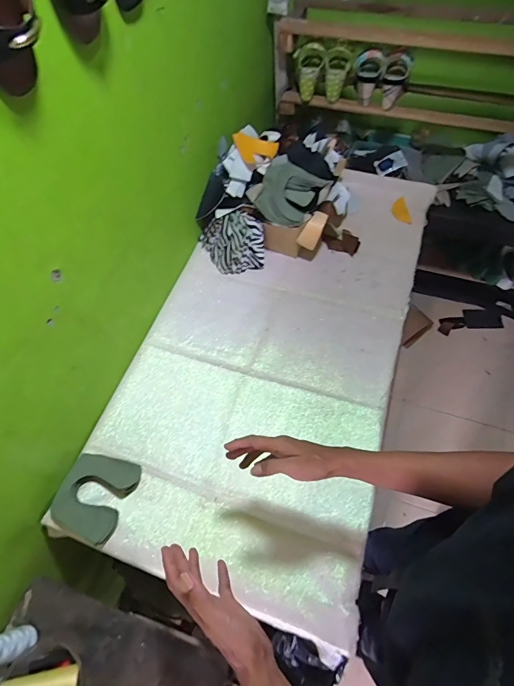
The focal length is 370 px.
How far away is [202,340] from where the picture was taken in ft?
3.045

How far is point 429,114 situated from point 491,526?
1.232 metres

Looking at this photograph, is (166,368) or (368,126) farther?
(368,126)

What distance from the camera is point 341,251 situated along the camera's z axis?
105.7 centimetres

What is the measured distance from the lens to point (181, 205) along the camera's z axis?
3.102 ft

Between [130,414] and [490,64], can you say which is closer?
[130,414]

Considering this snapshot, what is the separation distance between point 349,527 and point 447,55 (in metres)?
1.302

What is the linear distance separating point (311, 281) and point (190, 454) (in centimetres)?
53.9

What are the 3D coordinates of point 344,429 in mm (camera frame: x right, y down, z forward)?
(189, 188, 808)

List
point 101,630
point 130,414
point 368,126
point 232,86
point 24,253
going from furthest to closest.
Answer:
1. point 368,126
2. point 232,86
3. point 130,414
4. point 101,630
5. point 24,253

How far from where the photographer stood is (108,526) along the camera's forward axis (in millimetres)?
705

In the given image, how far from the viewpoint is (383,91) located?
1.120m

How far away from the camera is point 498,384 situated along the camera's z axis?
1.596 m

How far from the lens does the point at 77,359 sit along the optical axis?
2.355 ft

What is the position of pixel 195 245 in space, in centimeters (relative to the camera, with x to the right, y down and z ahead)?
(-17.3, -27.5, 105.4)

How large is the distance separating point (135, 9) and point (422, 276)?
151.3 centimetres

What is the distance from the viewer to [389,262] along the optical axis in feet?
3.374

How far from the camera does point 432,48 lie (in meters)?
1.079

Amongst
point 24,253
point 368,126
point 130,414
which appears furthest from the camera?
point 368,126

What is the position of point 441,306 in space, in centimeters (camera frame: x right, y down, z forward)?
(88.7, -17.6, 179.6)

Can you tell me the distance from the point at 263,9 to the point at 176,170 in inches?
22.50

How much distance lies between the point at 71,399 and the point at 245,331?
417 millimetres

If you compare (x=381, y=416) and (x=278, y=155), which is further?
(x=278, y=155)
